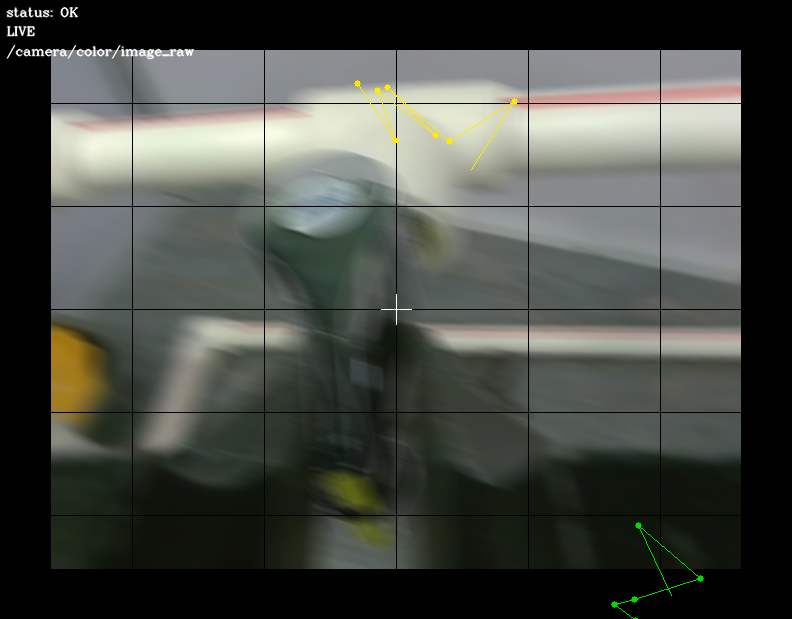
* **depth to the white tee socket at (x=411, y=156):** 6.5 in
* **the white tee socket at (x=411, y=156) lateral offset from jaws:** right 0.5 in
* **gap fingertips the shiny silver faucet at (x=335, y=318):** 1.4 in
